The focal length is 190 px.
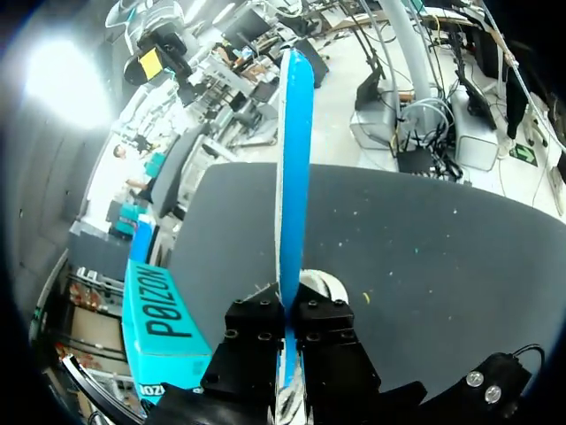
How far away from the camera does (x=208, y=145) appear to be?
112.7 centimetres

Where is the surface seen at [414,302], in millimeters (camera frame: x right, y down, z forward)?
(128, 86, 144)

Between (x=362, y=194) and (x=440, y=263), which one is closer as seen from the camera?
(x=440, y=263)

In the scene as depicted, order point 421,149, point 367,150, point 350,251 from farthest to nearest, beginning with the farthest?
point 367,150
point 421,149
point 350,251

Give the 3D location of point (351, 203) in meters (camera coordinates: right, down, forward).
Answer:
(0.081, -0.019, 0.231)

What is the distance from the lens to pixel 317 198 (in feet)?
0.876

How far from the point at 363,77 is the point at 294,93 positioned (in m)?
1.938

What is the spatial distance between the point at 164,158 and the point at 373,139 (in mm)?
2423

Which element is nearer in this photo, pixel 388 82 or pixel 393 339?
pixel 393 339

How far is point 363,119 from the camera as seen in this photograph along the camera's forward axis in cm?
78.1

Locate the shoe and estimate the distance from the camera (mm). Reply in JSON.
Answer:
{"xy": [325, 286], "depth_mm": 167}

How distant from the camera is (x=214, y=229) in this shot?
0.418m

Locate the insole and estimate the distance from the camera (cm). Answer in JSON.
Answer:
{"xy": [294, 151], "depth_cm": 6.2}

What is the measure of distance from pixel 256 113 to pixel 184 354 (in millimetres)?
2263

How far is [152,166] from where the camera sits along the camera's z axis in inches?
81.52

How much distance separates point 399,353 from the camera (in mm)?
129

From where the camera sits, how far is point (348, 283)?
0.645ft

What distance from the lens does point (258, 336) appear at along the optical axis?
0.067 m

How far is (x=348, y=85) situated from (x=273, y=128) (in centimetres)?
86.8
